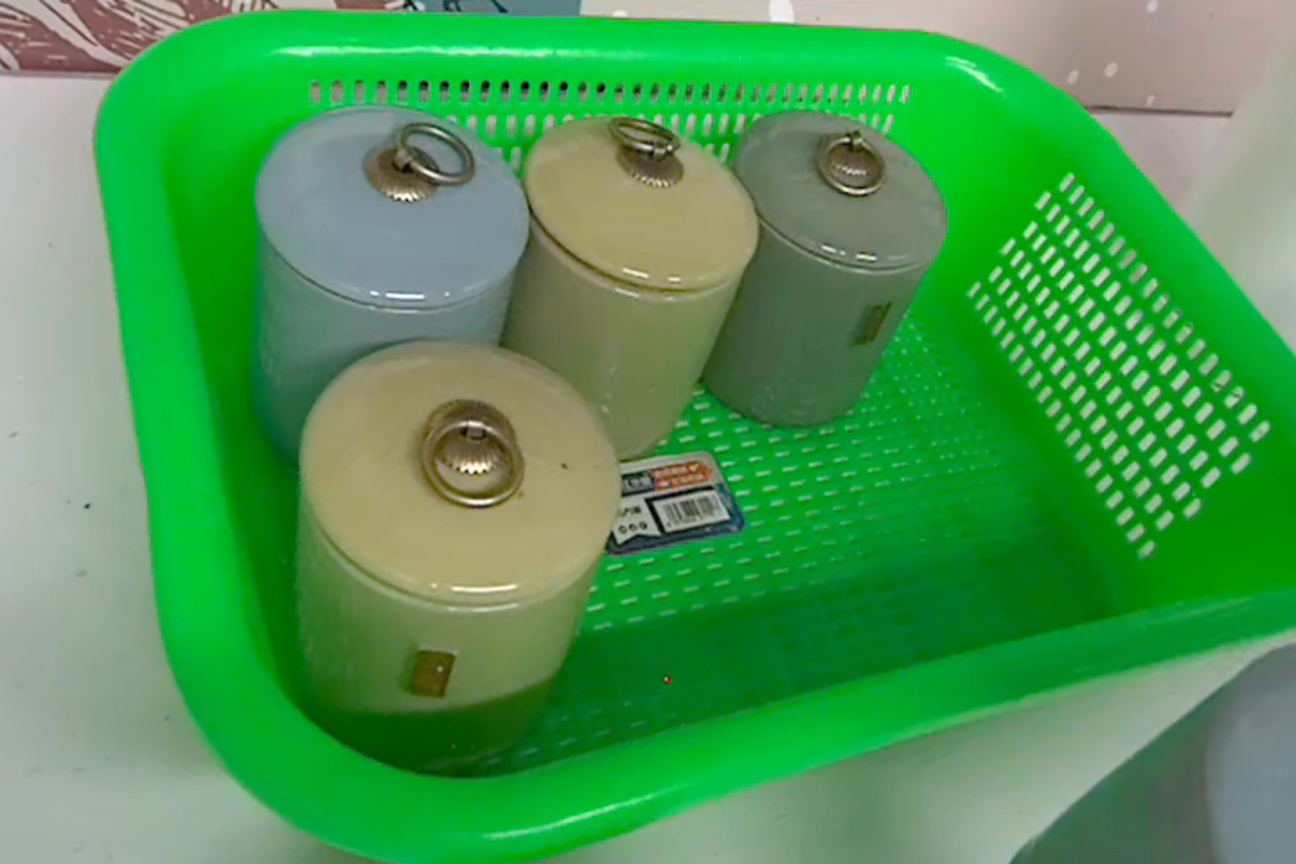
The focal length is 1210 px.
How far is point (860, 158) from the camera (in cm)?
42.3
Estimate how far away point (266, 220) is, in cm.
34.2
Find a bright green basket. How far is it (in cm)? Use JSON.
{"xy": [1088, 498], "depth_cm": 47.9}
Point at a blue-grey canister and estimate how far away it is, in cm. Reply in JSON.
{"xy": [392, 221], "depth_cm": 34.5}
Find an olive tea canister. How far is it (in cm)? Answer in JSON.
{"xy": [453, 521], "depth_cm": 28.1}
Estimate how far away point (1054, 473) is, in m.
0.491
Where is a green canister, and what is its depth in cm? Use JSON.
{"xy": [849, 207], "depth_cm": 41.5}
